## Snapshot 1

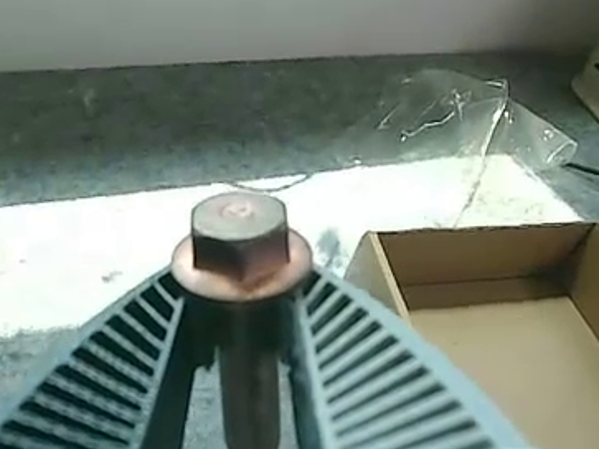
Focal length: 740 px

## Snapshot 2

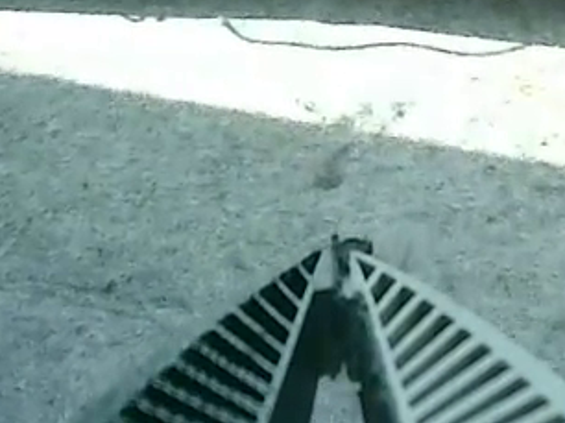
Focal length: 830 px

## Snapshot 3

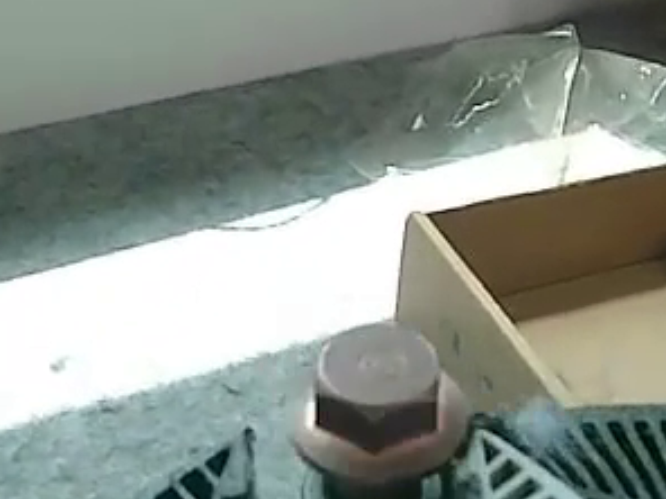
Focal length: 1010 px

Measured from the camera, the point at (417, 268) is 0.354 m away.
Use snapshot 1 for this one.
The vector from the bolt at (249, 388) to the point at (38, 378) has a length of 0.032 m.
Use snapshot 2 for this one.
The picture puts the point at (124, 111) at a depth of 0.378 m.
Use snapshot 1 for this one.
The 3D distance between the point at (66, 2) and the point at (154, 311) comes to 0.396 m.
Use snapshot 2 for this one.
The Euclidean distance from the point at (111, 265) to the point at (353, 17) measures 0.177 m.
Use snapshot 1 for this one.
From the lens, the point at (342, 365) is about 0.099 m away.
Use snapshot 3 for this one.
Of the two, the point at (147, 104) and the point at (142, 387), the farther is the point at (147, 104).
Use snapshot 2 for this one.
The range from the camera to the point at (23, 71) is 0.401 m.
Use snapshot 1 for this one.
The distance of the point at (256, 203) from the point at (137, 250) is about 0.303 m.
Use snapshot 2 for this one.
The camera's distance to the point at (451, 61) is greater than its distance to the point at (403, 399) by 0.285 m.
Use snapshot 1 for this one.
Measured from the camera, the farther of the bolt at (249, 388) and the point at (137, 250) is the point at (137, 250).
